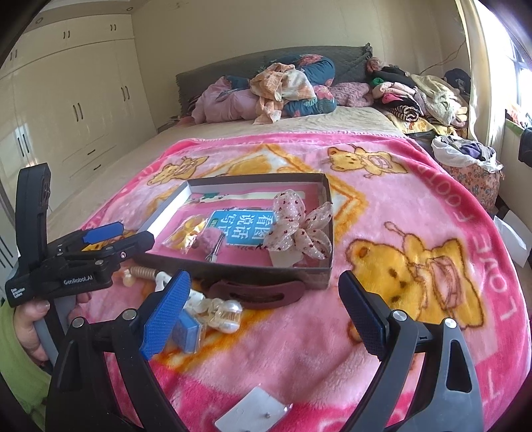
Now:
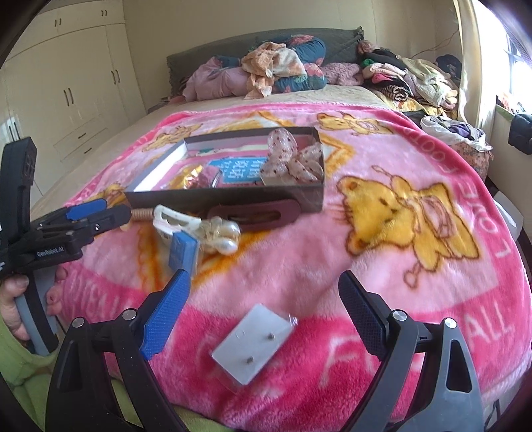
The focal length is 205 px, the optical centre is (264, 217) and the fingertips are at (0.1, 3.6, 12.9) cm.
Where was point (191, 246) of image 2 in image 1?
[193, 330]
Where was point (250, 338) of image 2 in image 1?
[248, 414]
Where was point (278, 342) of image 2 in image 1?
[273, 421]
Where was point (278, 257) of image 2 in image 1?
[279, 340]
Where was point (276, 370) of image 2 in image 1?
out of view
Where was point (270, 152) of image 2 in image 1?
[275, 218]
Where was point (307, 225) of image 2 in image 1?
[311, 306]
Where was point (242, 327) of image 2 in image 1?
[242, 405]
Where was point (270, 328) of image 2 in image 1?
[267, 409]
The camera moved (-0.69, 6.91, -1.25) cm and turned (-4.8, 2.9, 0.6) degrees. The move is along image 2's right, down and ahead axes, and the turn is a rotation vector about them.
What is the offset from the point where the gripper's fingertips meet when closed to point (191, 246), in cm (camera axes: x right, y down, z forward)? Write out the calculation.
Same point in image 1: (193, 330)
Lens distortion: too large to triangulate
Depth by eye ≈ 18.7 cm
Right of the camera ≈ -7.0 cm
Down from the camera ≈ 2.7 cm
Offset = (right, down, depth) - fingertips = (-7.0, 2.7, 18.7) - (0.1, 3.6, 12.9) = (-7.1, -0.9, 5.8) cm
Would the fingertips close on that exact spot? no
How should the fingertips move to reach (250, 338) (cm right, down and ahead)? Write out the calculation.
Same point in image 1: (248, 414)
Lens distortion: too large to triangulate
Depth by eye ≈ 14.2 cm
Right of the camera ≈ -1.1 cm
Down from the camera ≈ 9.5 cm
Offset = (right, down, depth) - fingertips = (-1.1, 9.5, 14.2) - (0.1, 3.6, 12.9) = (-1.2, 5.9, 1.3) cm
Would the fingertips close on that exact spot? no
